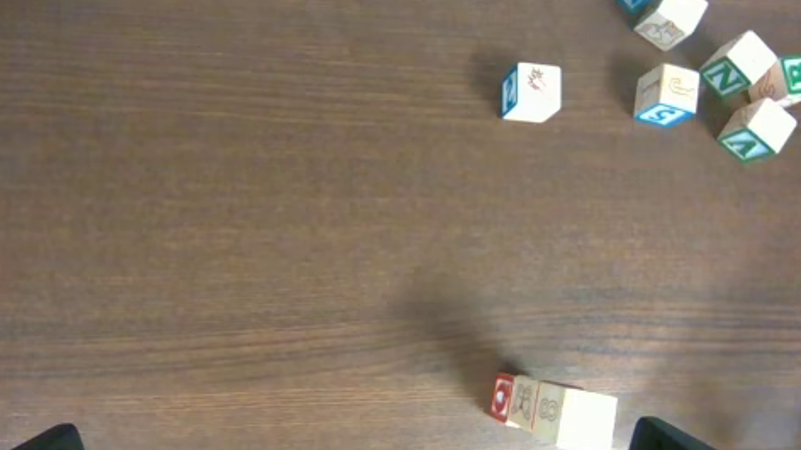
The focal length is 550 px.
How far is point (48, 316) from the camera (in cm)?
33.6
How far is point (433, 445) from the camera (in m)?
0.362
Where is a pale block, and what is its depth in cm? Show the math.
Position in the image: (674, 12)
Edges: (652, 1), (691, 31)
Size in the image = √((691 - 652)² + (31 - 1)²) = 49 px
True size ≈ 3.5 cm
Distance from the camera = focal length · true size / size in the image = 550 · 3.5 / 49 = 39.3 cm
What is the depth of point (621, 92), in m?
0.413
